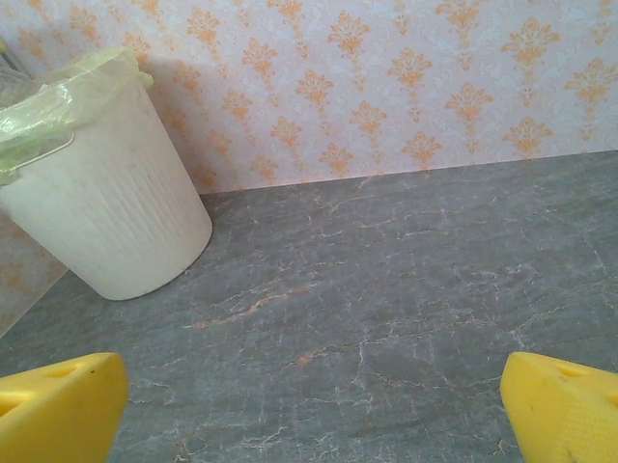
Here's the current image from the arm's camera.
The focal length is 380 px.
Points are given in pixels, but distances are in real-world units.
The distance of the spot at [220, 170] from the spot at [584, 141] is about 594 mm.
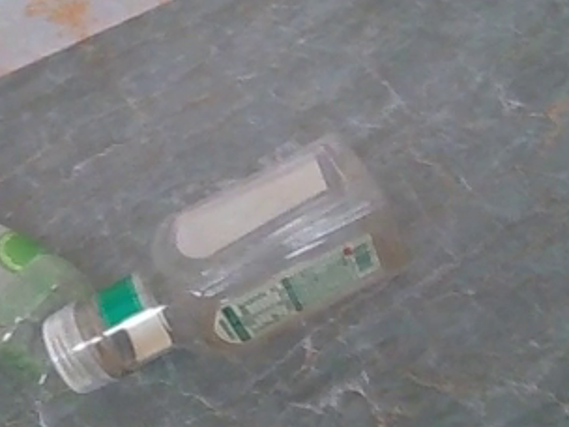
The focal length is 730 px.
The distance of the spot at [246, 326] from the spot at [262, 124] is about 161 mm.
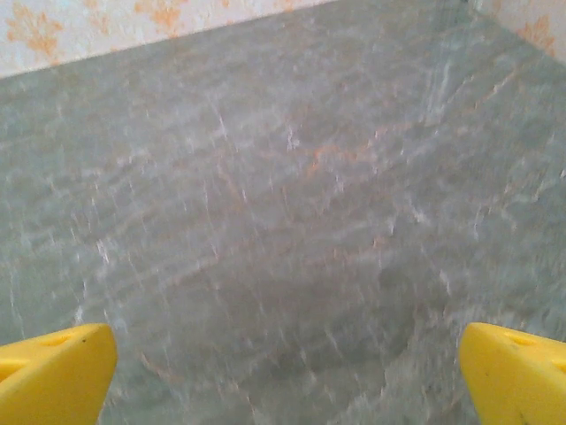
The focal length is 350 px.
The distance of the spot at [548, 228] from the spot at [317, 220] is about 121 mm.
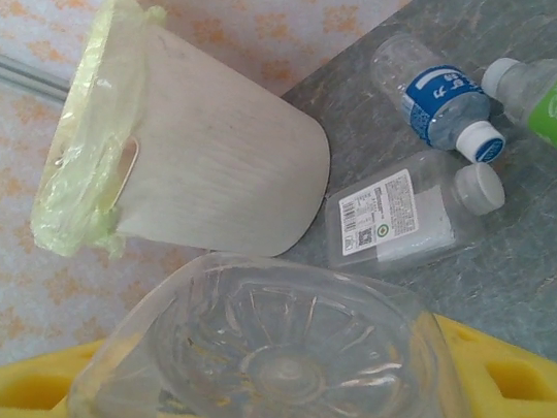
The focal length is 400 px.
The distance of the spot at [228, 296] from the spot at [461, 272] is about 309 mm.
